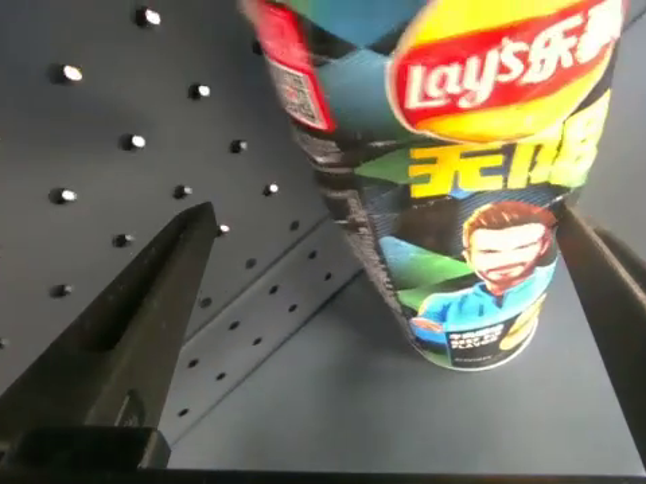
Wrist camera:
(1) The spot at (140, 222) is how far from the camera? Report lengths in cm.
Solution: about 15.3 cm
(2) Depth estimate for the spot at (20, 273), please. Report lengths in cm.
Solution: about 13.9 cm
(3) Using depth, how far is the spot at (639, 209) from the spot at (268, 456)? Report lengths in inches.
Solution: about 8.9 in
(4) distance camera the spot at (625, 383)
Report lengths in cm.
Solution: about 9.1 cm
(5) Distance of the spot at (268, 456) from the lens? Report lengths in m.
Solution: about 0.214 m
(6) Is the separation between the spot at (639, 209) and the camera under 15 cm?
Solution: no
